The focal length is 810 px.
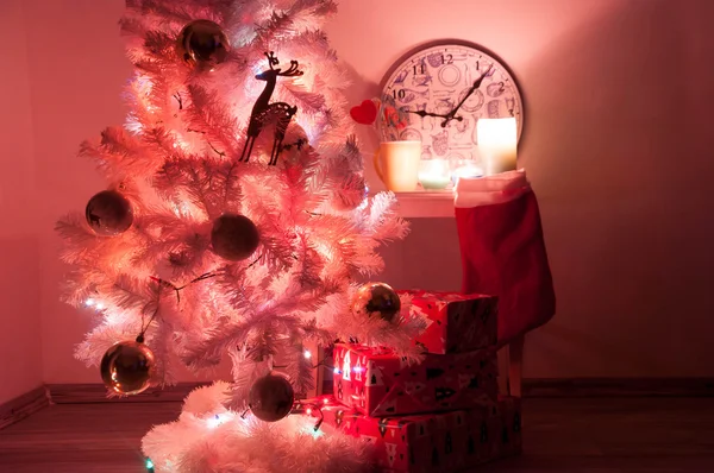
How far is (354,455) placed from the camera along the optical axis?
1.88m

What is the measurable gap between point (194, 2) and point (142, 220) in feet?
1.68

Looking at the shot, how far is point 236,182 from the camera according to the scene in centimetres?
178

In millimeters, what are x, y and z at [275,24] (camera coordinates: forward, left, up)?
(1826, 184, 481)

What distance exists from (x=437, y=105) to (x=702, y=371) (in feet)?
4.34

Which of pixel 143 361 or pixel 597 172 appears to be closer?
pixel 143 361

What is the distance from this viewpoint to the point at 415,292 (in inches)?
85.8

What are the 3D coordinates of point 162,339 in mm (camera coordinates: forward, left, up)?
(1811, 436, -231)

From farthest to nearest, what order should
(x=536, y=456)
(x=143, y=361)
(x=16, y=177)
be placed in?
(x=16, y=177), (x=536, y=456), (x=143, y=361)

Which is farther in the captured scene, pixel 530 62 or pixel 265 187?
pixel 530 62

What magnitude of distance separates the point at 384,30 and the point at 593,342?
1332mm

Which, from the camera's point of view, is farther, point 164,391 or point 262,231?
point 164,391

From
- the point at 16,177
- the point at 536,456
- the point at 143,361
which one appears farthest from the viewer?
the point at 16,177

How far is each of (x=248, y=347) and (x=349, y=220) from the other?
0.39 m

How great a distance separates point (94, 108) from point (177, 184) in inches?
49.2

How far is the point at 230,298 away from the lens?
1.74 meters

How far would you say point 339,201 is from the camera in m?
1.88

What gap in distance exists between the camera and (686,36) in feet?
9.18

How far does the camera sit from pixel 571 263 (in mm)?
2861

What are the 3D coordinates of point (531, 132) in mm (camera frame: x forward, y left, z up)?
(2840, -613, 366)

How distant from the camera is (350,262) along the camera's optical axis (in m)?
1.87

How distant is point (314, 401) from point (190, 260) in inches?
26.2

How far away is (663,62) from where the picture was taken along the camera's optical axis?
281 cm
